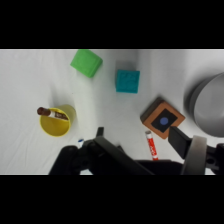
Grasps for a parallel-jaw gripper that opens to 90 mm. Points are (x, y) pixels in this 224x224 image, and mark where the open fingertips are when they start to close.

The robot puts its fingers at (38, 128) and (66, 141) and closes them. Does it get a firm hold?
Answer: No

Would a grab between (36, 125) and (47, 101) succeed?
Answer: Yes

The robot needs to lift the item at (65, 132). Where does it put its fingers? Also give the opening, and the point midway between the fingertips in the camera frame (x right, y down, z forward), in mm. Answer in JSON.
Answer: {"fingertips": [[39, 117], [72, 127]], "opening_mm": 90, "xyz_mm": [-150, 25, 320]}

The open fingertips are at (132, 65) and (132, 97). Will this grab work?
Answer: Yes

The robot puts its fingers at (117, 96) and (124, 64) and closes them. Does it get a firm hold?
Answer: Yes

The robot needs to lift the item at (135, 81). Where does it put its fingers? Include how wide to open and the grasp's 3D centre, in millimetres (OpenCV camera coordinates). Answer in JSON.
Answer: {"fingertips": [[112, 80], [140, 82]], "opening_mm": 79, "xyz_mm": [39, -89, 337]}

